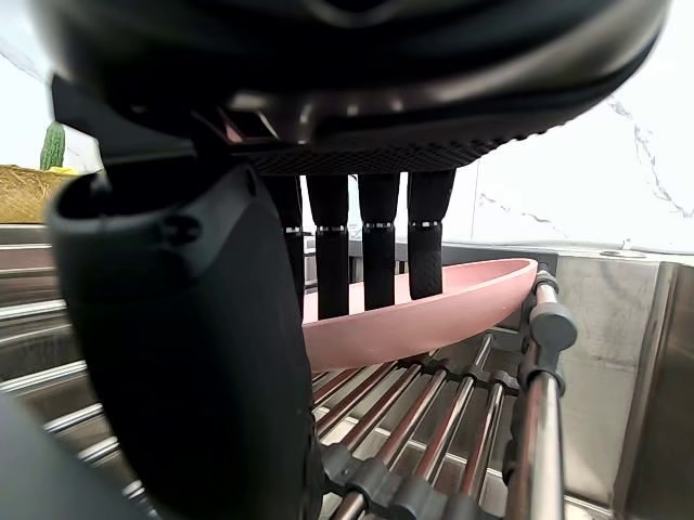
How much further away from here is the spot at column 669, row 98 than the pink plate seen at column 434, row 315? Depth difference is 0.226 m.
